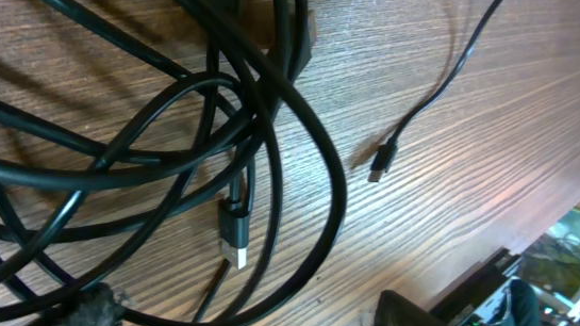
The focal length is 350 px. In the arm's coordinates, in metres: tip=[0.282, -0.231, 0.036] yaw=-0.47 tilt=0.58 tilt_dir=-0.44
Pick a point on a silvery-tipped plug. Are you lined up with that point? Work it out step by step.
Silvery-tipped plug: pixel (235, 237)
Where the gripper would land: (176, 221)
Offset right in the picture ≈ 0.021 m
Offset up in the picture ≈ -0.008 m
Picture right, in the arm's axes = (cos(yaw), sin(yaw)) = (cos(-0.47), sin(-0.47)) = (0.892, -0.453)
Picture up, in the arm's axes = (-sin(yaw), cos(yaw)) = (0.453, 0.892)
Move = offset right · picture right + offset up · picture up = 0.021 · (0.892, -0.453) + (-0.008) · (0.453, 0.892) = (0.015, -0.017) m
Goal = tip + move = (0.282, -0.231) + (0.015, -0.017) = (0.297, -0.248) m
Distance to move = √(0.015² + (-0.017)²) = 0.023 m
Lined up (within 0.02 m)? 0.023 ≥ 0.02, so no
